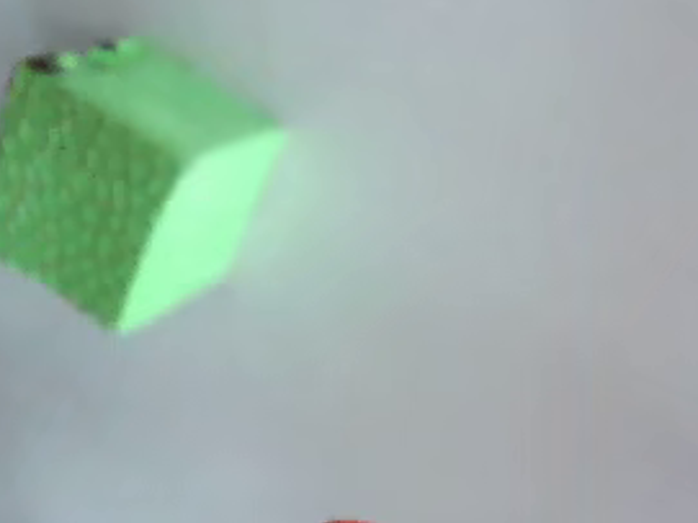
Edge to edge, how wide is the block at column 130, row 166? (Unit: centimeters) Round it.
4
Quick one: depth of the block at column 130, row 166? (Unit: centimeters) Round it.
12
